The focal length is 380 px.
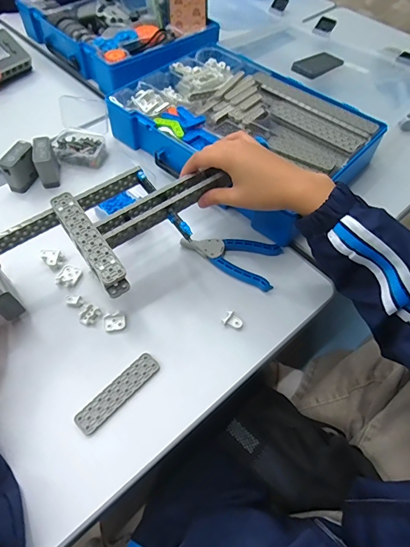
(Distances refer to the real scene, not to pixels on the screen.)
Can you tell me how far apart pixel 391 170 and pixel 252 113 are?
265 millimetres

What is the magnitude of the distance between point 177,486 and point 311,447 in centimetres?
17.2

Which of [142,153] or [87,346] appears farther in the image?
[142,153]

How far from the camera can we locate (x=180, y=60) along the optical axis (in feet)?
2.206

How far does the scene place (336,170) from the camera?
1.722 feet

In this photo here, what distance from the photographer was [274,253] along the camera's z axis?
1.673ft

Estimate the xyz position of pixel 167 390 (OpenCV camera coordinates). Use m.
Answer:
(-0.039, 0.124, 0.405)

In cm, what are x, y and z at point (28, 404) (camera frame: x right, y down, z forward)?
(-18.2, 13.5, 39.4)

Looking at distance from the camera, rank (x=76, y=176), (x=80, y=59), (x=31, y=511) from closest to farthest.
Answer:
(x=31, y=511) → (x=76, y=176) → (x=80, y=59)

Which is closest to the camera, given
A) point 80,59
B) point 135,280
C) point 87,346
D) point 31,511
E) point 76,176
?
point 31,511

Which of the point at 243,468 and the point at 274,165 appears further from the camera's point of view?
the point at 243,468

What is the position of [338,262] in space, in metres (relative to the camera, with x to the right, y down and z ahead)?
(0.135, -0.012, 0.386)

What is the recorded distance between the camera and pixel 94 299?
462 mm

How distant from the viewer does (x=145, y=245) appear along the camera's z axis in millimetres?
521

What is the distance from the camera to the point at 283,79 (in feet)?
2.150

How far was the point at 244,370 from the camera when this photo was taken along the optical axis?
1.385 feet

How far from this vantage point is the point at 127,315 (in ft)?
1.501

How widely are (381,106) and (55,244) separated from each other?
2.166ft

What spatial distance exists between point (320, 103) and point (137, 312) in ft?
1.446

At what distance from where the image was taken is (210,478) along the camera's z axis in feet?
1.584

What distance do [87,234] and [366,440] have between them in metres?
0.442

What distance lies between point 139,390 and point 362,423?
320 mm
